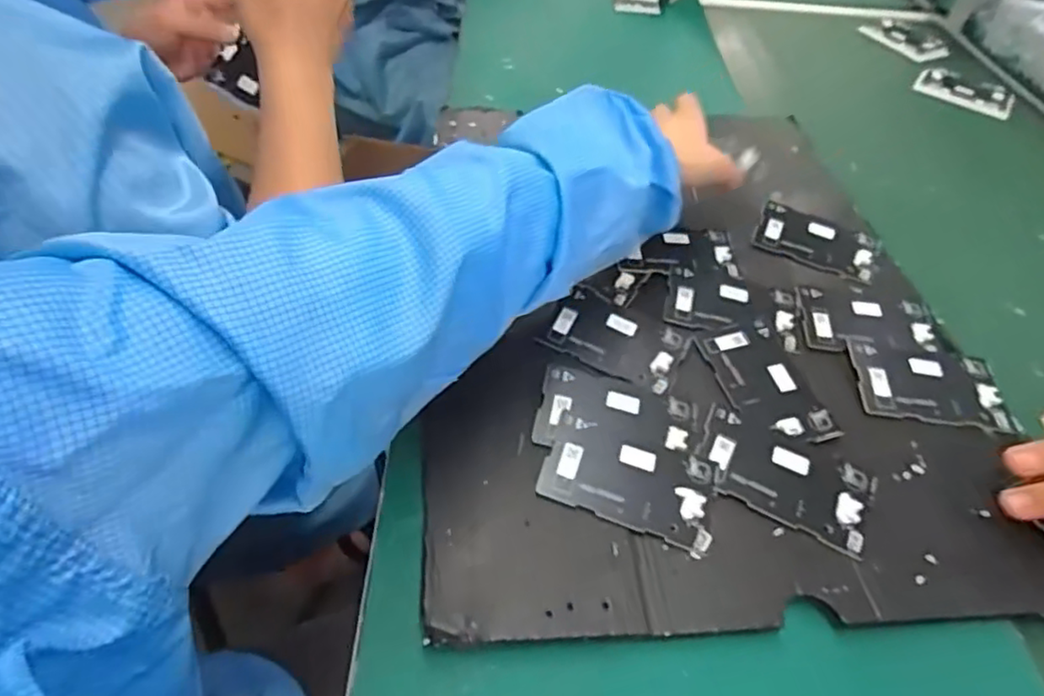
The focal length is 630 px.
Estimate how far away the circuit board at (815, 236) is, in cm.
54.7
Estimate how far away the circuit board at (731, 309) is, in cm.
48.7
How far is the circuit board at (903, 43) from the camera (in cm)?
93.1
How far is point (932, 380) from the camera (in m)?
0.439
